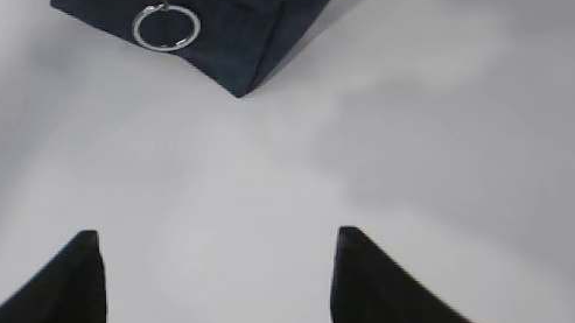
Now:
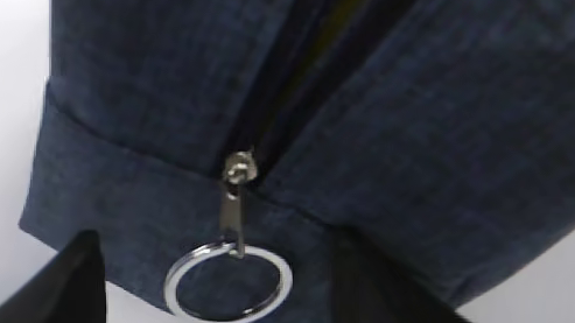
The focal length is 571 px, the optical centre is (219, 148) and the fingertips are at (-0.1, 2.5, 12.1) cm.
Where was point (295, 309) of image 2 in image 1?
[205, 38]
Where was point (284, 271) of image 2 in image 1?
[193, 17]
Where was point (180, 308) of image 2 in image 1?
[143, 41]
